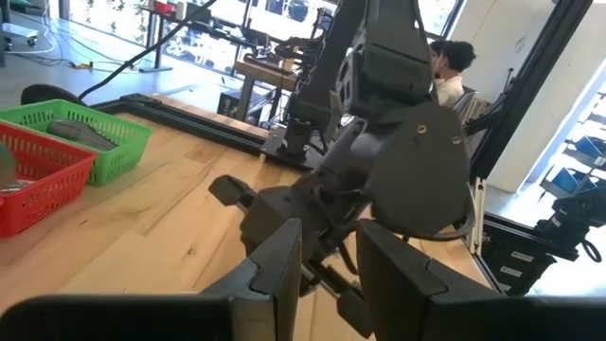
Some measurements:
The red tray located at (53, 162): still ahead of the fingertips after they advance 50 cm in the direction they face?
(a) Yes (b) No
(b)
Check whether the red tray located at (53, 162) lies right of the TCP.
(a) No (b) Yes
(a)
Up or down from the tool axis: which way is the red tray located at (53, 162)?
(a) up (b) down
(b)
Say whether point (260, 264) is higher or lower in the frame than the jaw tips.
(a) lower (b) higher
(a)
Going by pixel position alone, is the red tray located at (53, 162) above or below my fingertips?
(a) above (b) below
(a)
